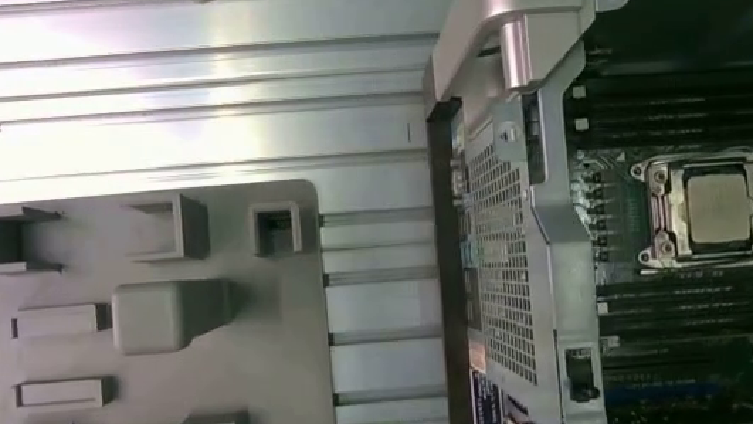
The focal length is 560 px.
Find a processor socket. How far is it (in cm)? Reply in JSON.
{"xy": [715, 216], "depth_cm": 35.5}
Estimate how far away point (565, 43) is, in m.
0.21
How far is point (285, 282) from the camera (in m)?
0.37
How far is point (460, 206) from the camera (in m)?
0.35
